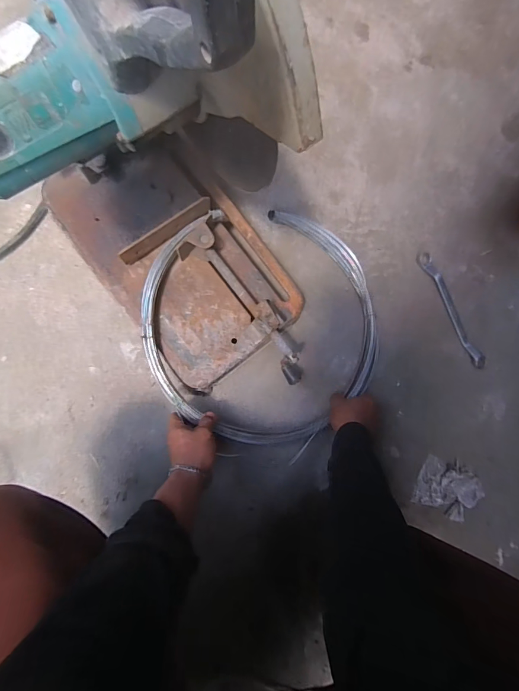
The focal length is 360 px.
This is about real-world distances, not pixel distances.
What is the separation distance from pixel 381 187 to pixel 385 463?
551 mm

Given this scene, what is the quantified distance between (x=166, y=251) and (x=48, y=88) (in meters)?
0.29

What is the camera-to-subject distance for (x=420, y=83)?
77.7cm

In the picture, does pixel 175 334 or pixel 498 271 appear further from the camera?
pixel 498 271

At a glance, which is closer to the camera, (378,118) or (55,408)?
(55,408)

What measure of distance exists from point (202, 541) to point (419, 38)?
1107mm

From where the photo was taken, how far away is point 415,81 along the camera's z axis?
0.78 m

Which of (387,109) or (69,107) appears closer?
(69,107)

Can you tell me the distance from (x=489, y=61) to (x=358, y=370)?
75.0 centimetres

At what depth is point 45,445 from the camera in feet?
2.04

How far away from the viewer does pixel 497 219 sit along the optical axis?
30.37 inches

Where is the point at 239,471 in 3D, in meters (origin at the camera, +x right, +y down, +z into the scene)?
(-0.037, 0.227, 0.655)

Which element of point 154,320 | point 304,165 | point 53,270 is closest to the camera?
point 154,320

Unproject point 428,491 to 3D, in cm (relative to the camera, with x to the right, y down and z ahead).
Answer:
(31.5, 27.2, 68.0)

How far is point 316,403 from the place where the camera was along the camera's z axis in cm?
68.1

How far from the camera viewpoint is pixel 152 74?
1.049ft

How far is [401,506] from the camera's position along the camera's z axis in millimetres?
676

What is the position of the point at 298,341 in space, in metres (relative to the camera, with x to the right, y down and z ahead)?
(0.074, -0.008, 0.694)

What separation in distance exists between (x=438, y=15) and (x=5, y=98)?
947 mm

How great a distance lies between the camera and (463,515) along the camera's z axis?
676 millimetres

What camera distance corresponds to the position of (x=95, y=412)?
63.8 cm

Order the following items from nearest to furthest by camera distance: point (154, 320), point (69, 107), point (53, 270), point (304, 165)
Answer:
point (69, 107) < point (154, 320) < point (53, 270) < point (304, 165)

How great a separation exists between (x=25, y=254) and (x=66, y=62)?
0.45m
